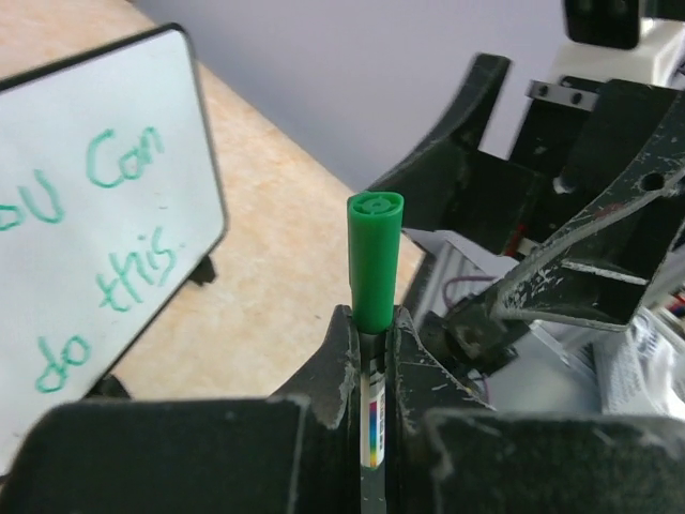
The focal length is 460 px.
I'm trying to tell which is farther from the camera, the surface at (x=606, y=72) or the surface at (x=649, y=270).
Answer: The surface at (x=606, y=72)
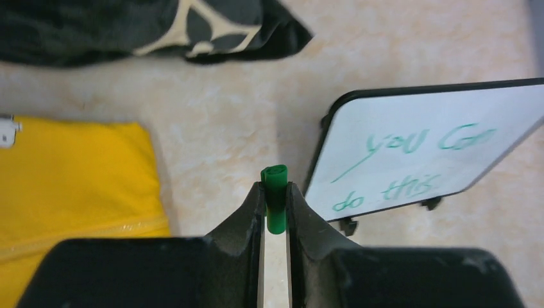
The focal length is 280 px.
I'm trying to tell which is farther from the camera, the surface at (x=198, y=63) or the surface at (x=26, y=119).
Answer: The surface at (x=198, y=63)
